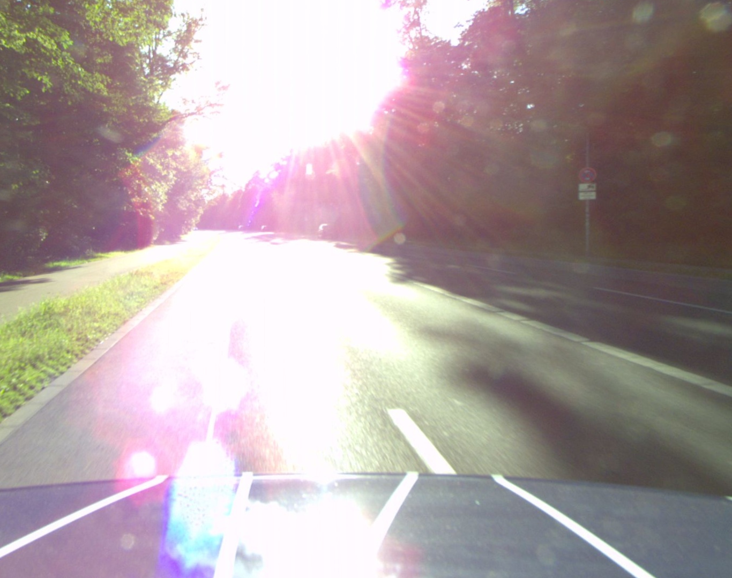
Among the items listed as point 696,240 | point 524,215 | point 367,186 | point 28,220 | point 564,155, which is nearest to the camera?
point 28,220

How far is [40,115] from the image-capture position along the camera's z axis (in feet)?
64.0

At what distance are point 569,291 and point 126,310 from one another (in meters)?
9.39

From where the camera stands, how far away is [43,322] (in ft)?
24.3

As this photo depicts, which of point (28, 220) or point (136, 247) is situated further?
point (136, 247)

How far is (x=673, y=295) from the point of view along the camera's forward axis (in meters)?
11.5

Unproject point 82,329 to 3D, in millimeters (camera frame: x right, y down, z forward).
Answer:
(-4480, 682, 7030)

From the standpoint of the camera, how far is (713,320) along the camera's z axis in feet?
29.5

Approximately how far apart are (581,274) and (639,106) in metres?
8.49

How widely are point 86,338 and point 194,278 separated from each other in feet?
27.6

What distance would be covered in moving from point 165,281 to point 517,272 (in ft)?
34.0

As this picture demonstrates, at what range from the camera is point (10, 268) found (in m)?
14.2

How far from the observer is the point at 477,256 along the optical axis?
22.1 metres

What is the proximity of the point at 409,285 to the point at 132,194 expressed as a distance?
19.2m

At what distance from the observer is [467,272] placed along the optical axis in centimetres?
1576

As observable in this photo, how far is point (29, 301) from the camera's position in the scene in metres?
9.83

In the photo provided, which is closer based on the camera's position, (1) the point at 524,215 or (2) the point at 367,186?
(1) the point at 524,215

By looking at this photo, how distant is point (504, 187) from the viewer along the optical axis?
3182 centimetres

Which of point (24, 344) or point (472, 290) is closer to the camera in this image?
point (24, 344)

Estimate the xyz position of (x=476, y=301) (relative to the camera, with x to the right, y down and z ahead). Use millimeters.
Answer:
(2035, 189, 10653)

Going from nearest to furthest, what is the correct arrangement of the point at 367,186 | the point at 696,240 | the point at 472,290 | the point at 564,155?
the point at 472,290 < the point at 696,240 < the point at 564,155 < the point at 367,186

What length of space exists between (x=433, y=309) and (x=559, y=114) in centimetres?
1397

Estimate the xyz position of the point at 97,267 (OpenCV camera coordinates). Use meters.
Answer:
(-10.84, -0.76, 17.87)
